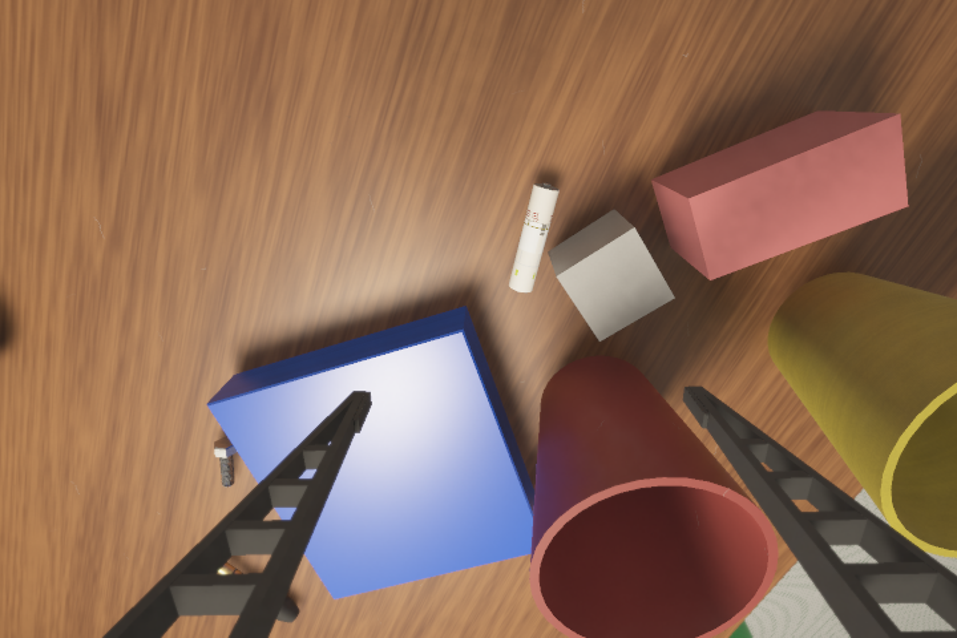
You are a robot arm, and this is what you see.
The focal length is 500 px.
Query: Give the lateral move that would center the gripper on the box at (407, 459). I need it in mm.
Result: 49 millimetres to the left
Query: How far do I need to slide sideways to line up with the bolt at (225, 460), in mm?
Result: 144 millimetres to the left
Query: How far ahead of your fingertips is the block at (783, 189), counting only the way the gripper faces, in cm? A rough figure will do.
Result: 4 centimetres
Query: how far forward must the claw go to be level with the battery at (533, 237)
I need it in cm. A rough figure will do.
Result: 7 centimetres
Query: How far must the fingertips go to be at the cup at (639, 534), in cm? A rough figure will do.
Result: 10 centimetres
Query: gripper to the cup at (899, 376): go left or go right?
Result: Right
